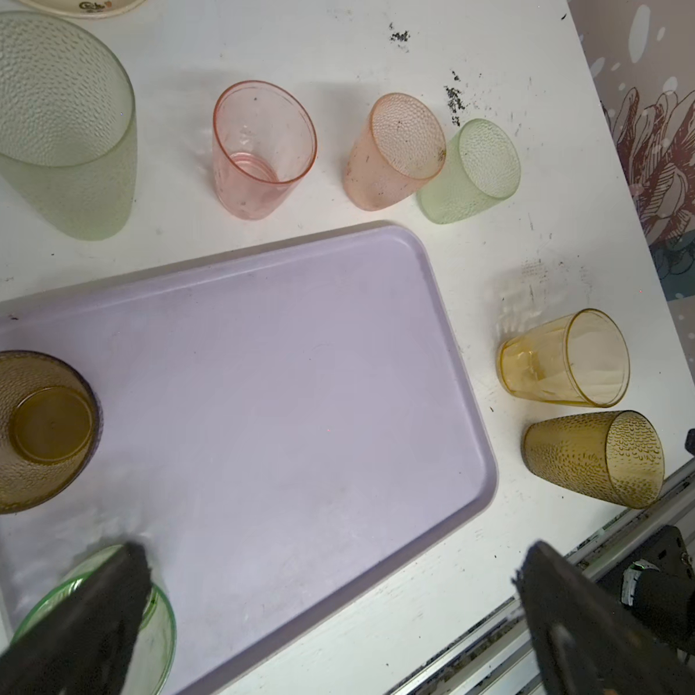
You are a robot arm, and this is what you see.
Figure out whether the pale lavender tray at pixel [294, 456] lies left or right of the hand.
Left.
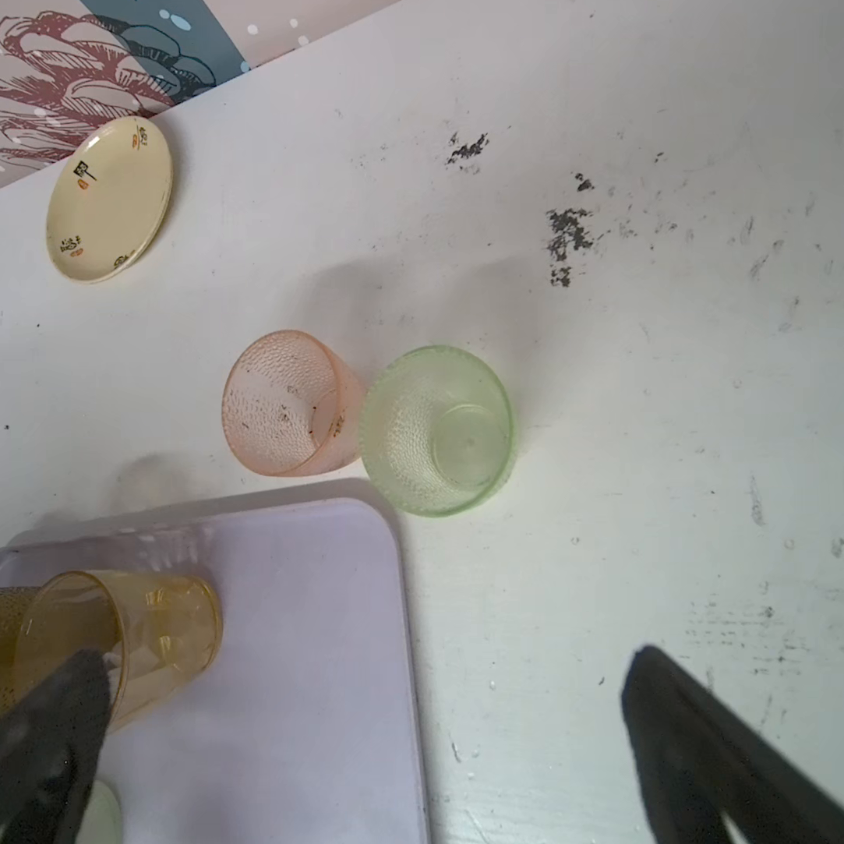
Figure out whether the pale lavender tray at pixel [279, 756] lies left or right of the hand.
Left.
